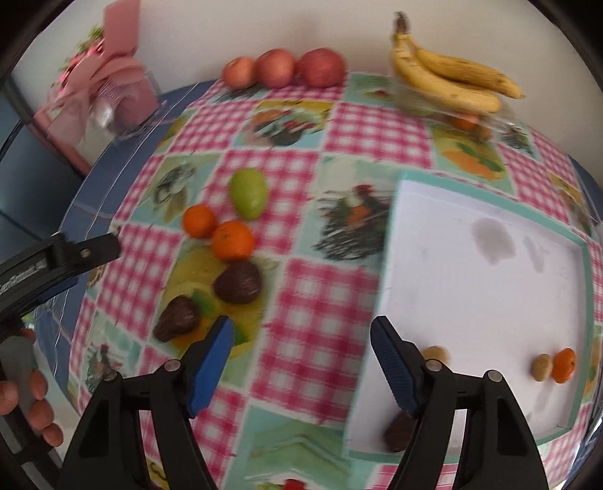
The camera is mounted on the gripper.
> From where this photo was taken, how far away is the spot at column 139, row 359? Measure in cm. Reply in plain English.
The range from the camera to the spot at column 139, row 359 is 18.3 centimeters.
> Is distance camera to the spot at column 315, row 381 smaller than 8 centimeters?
No
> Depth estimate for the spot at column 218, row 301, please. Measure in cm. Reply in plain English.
The spot at column 218, row 301 sits 19.5 centimeters from the camera.
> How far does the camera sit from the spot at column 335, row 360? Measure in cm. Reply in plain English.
The spot at column 335, row 360 lies at roughly 16.3 centimeters from the camera.
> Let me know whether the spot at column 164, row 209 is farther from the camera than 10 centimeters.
Yes
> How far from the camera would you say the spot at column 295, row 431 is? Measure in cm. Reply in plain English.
The depth at the spot at column 295, row 431 is 14.5 centimeters.
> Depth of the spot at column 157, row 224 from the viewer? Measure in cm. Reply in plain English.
The depth of the spot at column 157, row 224 is 24.2 centimeters.
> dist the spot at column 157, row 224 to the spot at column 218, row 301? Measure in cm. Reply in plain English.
The vector from the spot at column 157, row 224 to the spot at column 218, row 301 has a length of 13.8 centimeters.
